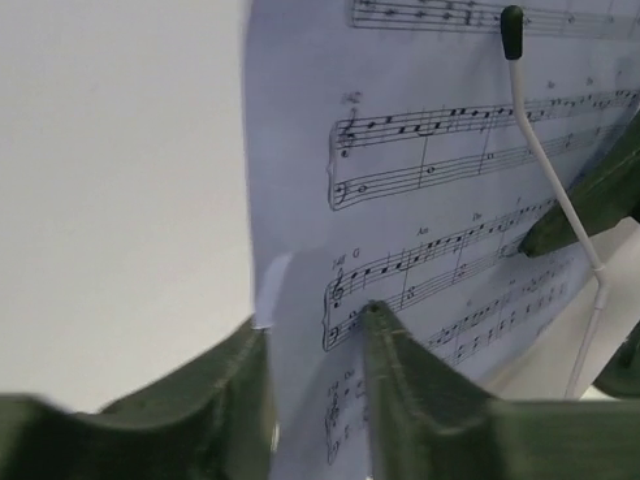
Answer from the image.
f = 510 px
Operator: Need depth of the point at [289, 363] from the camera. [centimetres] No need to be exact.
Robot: 13 cm
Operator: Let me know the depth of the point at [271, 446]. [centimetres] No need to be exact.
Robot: 12 cm
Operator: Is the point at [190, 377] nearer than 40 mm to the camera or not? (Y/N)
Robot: N
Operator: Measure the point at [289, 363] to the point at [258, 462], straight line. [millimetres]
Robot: 28 mm
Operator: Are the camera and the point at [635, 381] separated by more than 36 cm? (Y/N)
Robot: Y
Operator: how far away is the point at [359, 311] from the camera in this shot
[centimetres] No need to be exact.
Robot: 14 cm
